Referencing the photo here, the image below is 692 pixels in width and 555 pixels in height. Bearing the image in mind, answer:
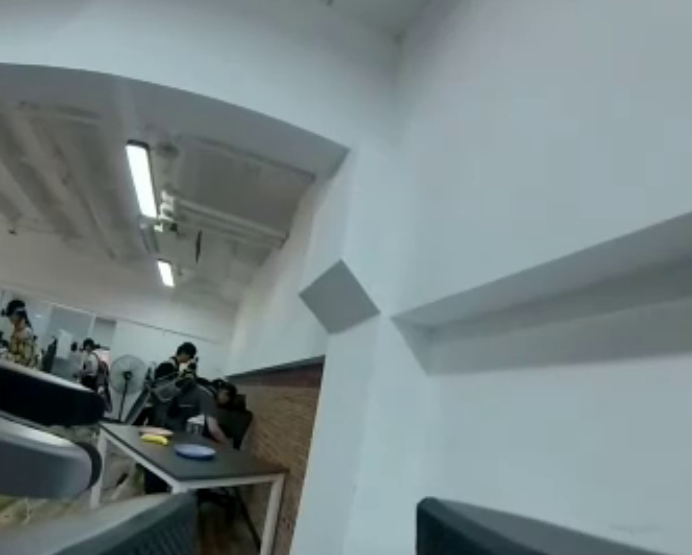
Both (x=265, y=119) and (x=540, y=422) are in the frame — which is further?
(x=265, y=119)

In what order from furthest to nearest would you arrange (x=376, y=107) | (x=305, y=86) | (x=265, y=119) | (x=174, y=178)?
(x=174, y=178), (x=376, y=107), (x=305, y=86), (x=265, y=119)

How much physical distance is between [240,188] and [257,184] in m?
0.20

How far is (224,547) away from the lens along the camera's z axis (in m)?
1.63

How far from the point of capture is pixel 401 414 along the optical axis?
853 millimetres

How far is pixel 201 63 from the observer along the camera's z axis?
1043 mm

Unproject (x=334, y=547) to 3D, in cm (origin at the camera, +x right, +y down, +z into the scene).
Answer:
(-1.6, 76.7, 69.7)

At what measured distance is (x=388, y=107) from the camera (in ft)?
4.57

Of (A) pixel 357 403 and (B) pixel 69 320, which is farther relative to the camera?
(B) pixel 69 320

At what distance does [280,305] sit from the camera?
259.1 centimetres

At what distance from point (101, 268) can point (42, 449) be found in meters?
5.89

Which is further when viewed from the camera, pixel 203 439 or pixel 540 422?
pixel 203 439

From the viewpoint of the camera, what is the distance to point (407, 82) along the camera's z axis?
135.1 cm

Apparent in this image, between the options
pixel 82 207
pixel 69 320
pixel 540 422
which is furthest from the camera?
pixel 69 320

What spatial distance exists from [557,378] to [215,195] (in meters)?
3.33

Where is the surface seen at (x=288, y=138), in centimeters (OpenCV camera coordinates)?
(-21.0, -54.0, 119.2)

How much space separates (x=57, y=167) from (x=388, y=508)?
4.51 meters

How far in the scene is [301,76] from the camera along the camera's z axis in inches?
48.32

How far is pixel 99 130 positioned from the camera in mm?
2430

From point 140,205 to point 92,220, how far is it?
1854 millimetres

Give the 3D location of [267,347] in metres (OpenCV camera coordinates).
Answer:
(-0.676, 0.594, 2.615)

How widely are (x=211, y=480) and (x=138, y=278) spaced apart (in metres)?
4.55

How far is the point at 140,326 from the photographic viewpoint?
4391mm
